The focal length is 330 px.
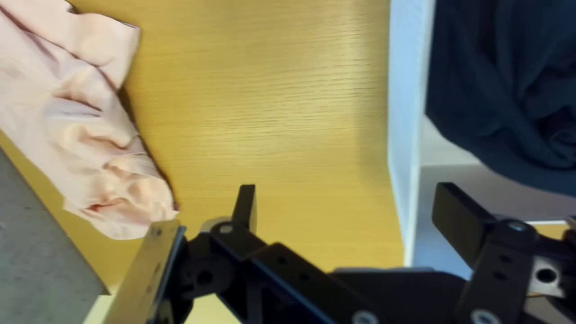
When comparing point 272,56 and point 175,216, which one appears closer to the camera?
point 272,56

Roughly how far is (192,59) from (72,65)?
5.28 inches

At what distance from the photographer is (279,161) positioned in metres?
0.45

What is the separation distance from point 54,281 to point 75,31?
0.45 m

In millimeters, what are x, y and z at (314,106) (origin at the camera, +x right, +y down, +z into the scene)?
(31, -66, 393)

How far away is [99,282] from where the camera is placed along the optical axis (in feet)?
2.24

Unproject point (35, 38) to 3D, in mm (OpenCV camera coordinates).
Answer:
(-282, -138, 369)

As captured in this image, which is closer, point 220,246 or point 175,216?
point 220,246

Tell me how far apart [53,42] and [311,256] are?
0.47 metres

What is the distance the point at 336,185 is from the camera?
46.1 cm

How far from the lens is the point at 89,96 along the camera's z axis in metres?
0.39

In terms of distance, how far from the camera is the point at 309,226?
518mm

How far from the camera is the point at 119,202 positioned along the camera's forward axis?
19.84 inches

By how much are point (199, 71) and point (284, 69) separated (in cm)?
10.0

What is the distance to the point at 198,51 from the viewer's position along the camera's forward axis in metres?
0.37

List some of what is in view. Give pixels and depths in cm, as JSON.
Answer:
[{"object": "dark navy cloth", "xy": [495, 90], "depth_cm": 31.6}, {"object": "rumpled peach cloth", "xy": [90, 126], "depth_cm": 38.9}]

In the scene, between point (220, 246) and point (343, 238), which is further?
point (343, 238)

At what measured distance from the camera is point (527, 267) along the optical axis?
86 mm
